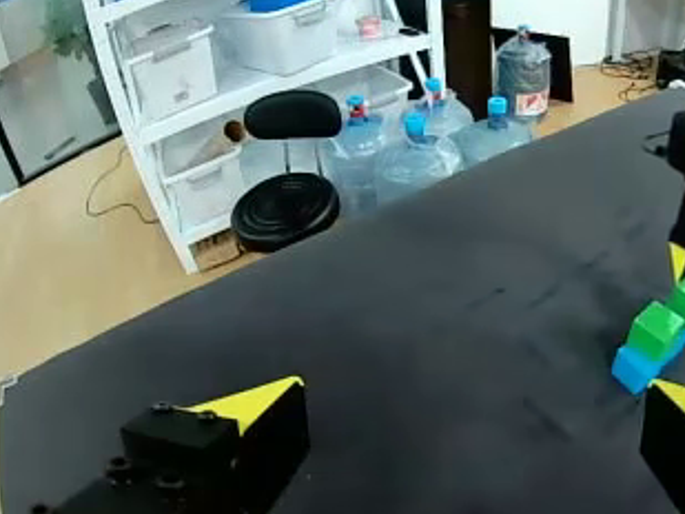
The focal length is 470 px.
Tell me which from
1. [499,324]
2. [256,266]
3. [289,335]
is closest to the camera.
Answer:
[499,324]

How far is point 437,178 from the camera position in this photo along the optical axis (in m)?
1.272

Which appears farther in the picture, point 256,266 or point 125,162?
point 125,162

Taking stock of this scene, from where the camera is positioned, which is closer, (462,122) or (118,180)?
(462,122)

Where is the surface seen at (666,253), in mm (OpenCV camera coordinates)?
(322, 2, 389)

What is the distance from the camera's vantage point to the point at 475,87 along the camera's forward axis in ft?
6.232

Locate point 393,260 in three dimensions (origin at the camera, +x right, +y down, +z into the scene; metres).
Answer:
(0.051, 0.003, 0.470)

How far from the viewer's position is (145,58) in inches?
48.12

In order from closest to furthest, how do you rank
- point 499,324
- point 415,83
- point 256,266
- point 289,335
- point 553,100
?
point 499,324, point 289,335, point 256,266, point 415,83, point 553,100

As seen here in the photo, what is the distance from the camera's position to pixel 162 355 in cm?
43.3

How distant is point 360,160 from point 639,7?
2333 millimetres

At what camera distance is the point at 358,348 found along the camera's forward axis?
39.8 cm

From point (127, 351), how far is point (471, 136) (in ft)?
3.903

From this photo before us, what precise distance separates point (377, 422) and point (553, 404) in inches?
5.26

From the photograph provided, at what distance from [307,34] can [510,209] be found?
44.24 inches

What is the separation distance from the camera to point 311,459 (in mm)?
330

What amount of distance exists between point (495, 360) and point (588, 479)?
12.6 centimetres

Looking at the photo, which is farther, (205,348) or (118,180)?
(118,180)

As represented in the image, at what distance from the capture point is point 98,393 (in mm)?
410

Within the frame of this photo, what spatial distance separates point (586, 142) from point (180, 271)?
152.9cm

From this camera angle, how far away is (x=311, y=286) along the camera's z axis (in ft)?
1.527

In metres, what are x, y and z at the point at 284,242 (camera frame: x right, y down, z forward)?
(-0.145, -0.034, 1.165)

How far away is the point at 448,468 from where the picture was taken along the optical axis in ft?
0.988
